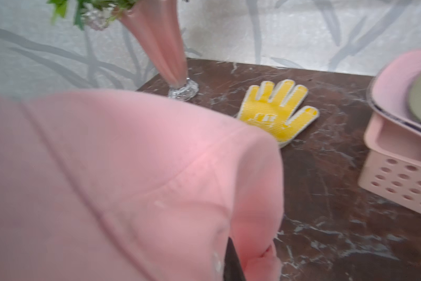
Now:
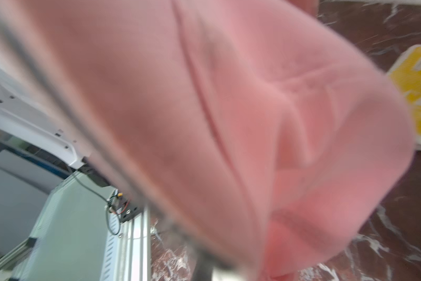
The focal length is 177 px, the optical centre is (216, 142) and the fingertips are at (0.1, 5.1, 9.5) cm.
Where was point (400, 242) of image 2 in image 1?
[288, 221]
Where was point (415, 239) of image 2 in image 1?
[294, 214]
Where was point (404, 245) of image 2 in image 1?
[290, 222]
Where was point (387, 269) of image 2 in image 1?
[288, 249]
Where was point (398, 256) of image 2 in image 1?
[290, 233]
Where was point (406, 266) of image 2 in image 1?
[297, 238]
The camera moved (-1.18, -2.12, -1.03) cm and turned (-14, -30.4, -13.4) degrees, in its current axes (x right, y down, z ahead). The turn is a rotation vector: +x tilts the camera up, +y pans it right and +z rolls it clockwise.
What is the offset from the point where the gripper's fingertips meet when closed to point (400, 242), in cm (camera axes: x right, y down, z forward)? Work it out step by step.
Same point in image 1: (288, 221)
Lens distortion: small, but non-square pixels can throw off triangulation
Depth ≈ 19.6 cm
Right of the camera ≈ 20.5 cm
Down from the camera ≈ 10.3 cm
Offset = (right, down, depth) − fingertips = (20.5, 10.3, 19.6) − (0.1, 5.1, 9.5) = (20.4, 5.2, 10.1) cm
Between the fingers? no
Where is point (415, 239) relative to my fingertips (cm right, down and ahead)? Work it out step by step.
Same point in image 1: (294, 214)
Lens distortion: small
With the camera's turn undone = (294, 214) rotated by (14, 30.4, 13.4) degrees = (413, 223)
Disparity in y = 223 − 239 = -16 px
Pixels from centre = 223 − 142 = 81 px
Depth = (focal length × move down − pixels from centre × move ahead) / disparity = (177 × (-2.12) − 81 × (-1.03)) / (-16) = (-375.24 − (-83.43)) / (-16) = -291.81 / (-16) = 18.2 cm
Right of the camera ≈ 20.5 cm
Down from the camera ≈ 9.3 cm
Offset = (right, down, depth) − fingertips = (20.5, 9.3, 18.2) − (0.1, 5.1, 9.5) = (20.4, 4.2, 8.7) cm
Between the fingers? no
